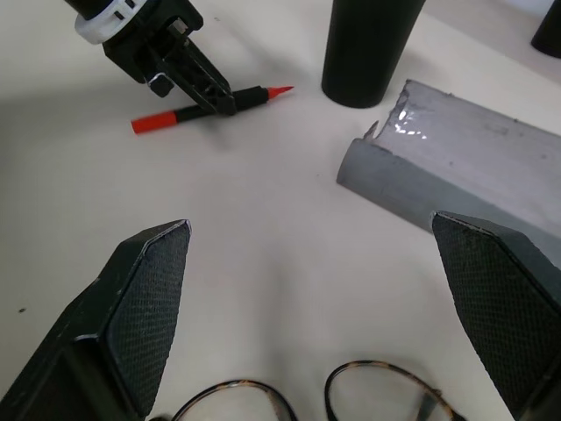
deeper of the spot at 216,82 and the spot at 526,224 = The spot at 216,82
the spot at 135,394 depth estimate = 2.5 in
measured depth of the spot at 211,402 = 5.7 in
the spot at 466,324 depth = 3.3 in
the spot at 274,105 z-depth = 11.4 in
